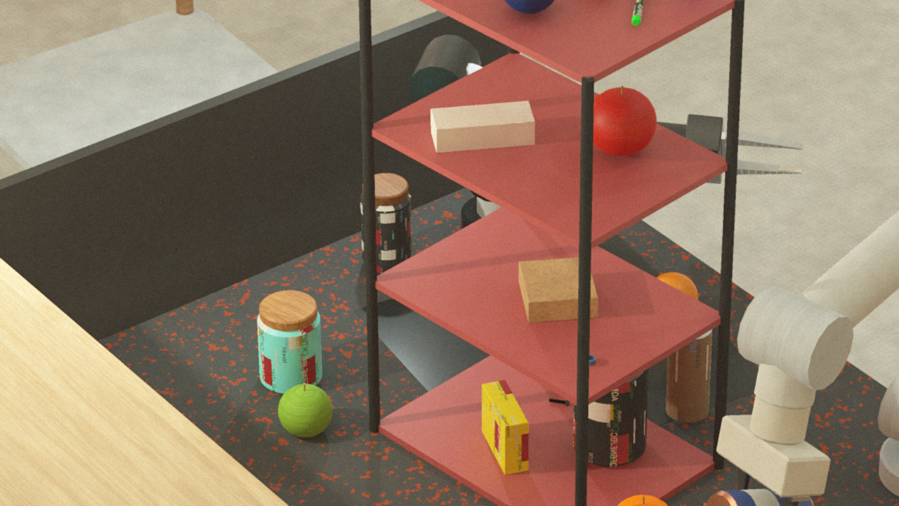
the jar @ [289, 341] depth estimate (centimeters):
440
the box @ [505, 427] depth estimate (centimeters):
426
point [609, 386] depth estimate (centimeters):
409
